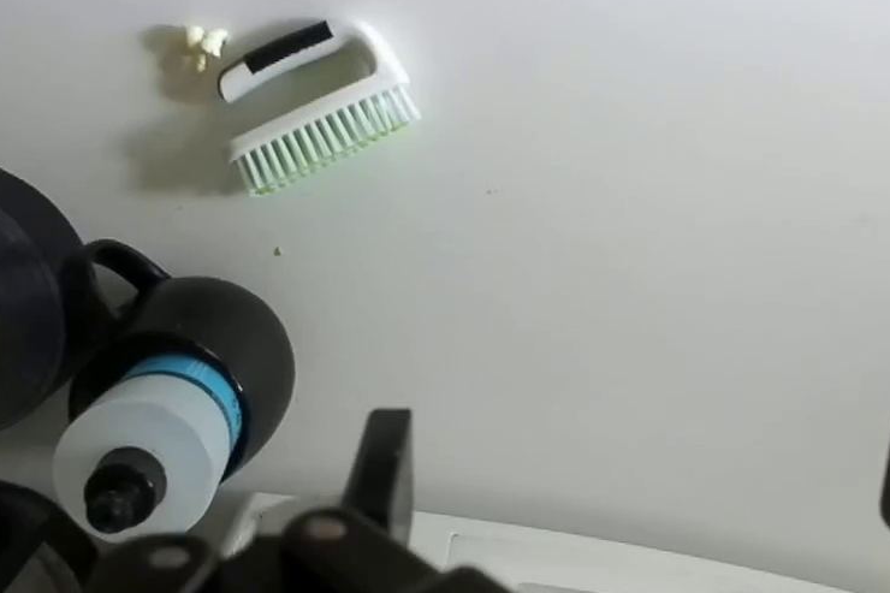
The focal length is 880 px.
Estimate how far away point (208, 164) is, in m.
0.494
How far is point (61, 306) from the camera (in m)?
0.464
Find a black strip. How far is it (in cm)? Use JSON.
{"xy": [278, 49], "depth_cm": 45.7}
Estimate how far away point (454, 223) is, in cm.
50.7
